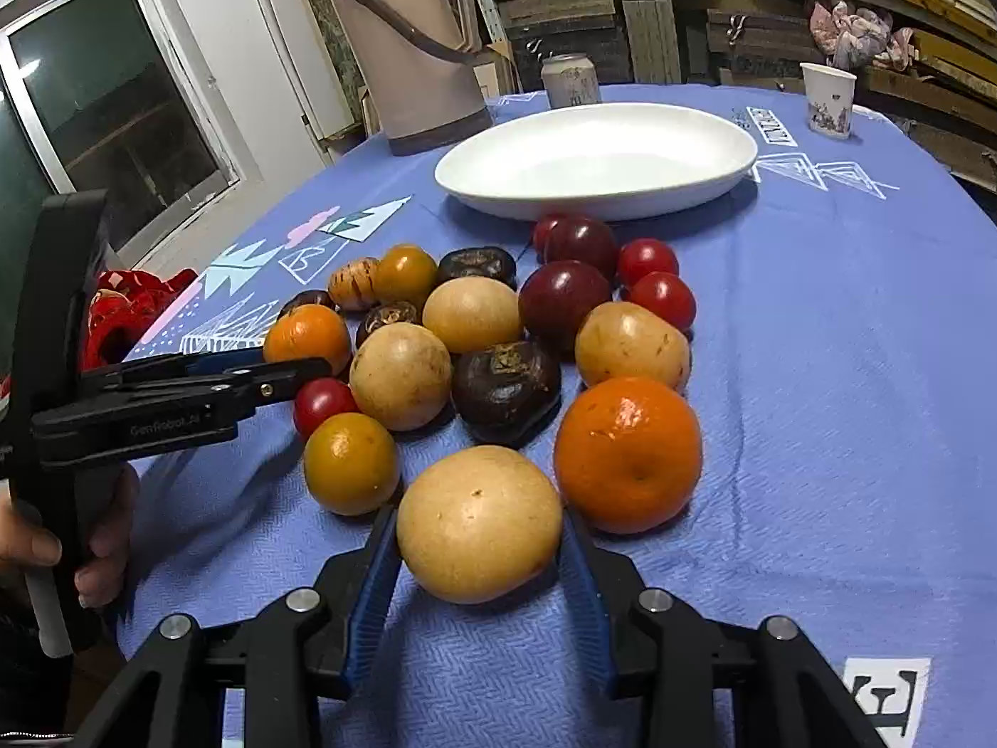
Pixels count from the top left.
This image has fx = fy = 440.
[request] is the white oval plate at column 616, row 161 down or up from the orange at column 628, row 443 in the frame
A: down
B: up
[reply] B
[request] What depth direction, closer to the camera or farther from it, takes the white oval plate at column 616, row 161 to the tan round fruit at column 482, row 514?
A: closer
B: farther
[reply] A
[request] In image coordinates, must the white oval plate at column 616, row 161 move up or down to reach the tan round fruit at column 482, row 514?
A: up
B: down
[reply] B
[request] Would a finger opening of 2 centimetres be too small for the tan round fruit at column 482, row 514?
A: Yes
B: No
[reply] A
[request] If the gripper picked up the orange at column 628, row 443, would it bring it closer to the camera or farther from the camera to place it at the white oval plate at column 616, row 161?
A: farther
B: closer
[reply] A
